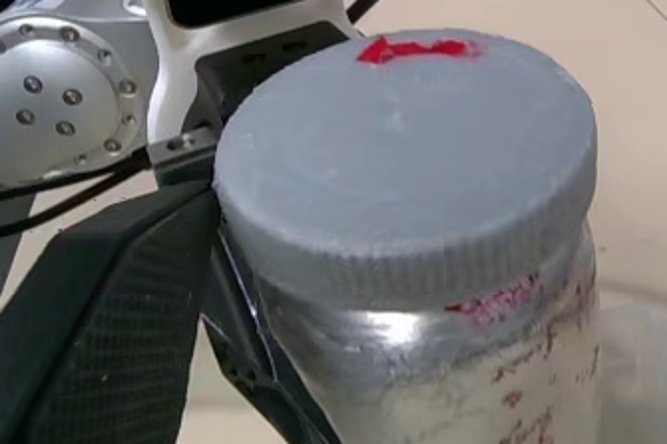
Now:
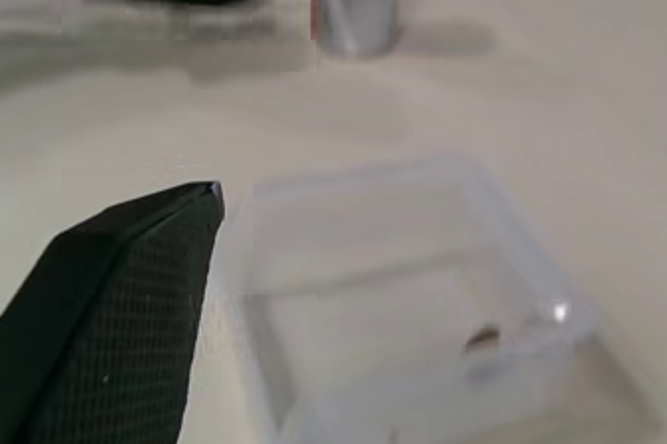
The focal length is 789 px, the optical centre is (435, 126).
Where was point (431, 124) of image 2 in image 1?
[614, 219]
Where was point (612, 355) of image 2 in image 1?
out of view
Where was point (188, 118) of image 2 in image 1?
hidden
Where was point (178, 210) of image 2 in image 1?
on the gripper
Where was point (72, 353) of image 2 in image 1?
on the gripper
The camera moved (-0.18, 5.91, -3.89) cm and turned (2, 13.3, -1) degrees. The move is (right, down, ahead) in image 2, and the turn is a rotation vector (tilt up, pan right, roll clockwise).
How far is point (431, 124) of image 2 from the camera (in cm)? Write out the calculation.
Match in image 1: (614, 219)
Lens distortion: small
With the camera's turn undone = (614, 219) rotated by (-2, -13.3, 1) degrees = (426, 246)
Shift in y = 246 - 124 = 122 px
Pixels from centre = 246 - 126 = 120 px
Depth = (focal length * move down - pixels from centre * move ahead) / shift = (789 * 5.91 - 120 * (-3.89)) / 122 = (4662.99 - (-466.8)) / 122 = 5129.79 / 122 = 42.0 cm
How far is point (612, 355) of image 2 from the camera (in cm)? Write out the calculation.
Match in image 1: out of view, so can't triangulate
Depth: about 29.5 cm
